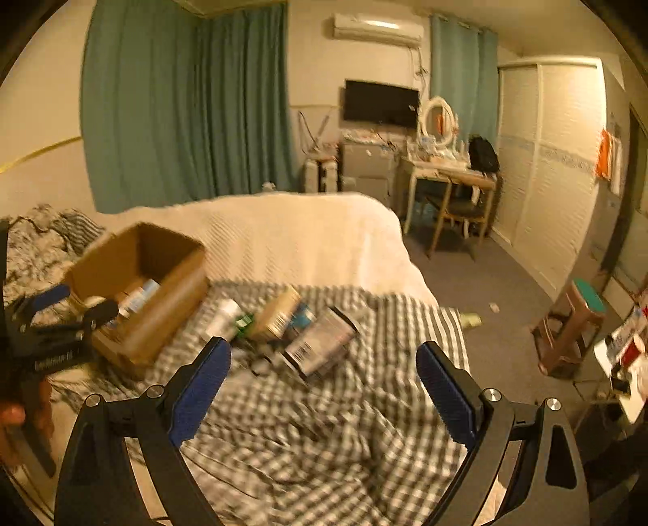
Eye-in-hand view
* **the brown cardboard pack at pixel (x=280, y=310) depth (centimeters):** 42
* **nearest pick (the white bottle at pixel (x=223, y=316), the open cardboard box at pixel (x=162, y=320)):** open cardboard box
* **the cream blanket at pixel (x=292, y=239)-the flat dark-framed pack at pixel (x=324, y=342) closer to camera:** flat dark-framed pack
* **the checked cloth at pixel (x=324, y=437) distance to camera (centimeters):** 27
* **viewer distance to the surface at (x=301, y=151) (centimeters):** 225
